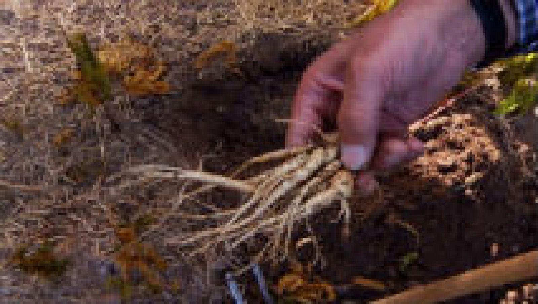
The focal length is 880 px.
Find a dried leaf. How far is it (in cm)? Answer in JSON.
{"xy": [369, 283], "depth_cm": 61.7}
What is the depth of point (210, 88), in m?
0.686
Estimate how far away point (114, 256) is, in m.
0.617
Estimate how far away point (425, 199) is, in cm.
64.0
